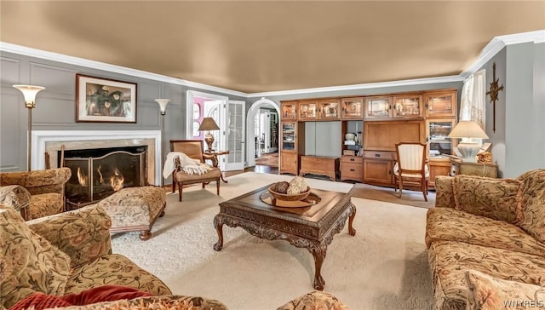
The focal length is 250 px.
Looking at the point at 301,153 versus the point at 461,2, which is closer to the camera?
the point at 461,2

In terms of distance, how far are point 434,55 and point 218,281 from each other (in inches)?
165

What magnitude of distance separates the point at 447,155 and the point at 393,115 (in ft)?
4.14

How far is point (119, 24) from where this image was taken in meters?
2.70

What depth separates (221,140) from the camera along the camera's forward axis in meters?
7.11

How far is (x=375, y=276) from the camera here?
1.98 meters

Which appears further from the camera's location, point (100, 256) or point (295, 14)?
point (295, 14)

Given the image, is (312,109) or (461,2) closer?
(461,2)

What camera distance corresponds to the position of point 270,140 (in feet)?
40.8

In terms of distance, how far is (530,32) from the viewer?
284 centimetres

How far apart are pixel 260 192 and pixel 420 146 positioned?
324cm

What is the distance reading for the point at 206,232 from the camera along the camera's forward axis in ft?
9.25

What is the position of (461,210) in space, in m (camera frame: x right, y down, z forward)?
(1.64, 0.48, 2.12)

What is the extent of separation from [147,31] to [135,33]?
0.64ft

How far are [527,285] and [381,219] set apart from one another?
2.67 metres

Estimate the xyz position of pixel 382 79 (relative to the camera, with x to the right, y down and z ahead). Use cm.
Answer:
(238, -163, 529)

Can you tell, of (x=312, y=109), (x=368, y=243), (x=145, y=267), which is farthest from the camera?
(x=312, y=109)

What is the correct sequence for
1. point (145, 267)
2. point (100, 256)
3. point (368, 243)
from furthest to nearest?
point (368, 243), point (145, 267), point (100, 256)

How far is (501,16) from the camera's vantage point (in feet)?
8.13

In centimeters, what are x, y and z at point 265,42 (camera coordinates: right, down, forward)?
(-9, -148, 321)

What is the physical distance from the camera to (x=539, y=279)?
1.19 meters

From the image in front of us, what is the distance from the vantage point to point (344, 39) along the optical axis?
310 centimetres

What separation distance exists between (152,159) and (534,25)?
6.03m
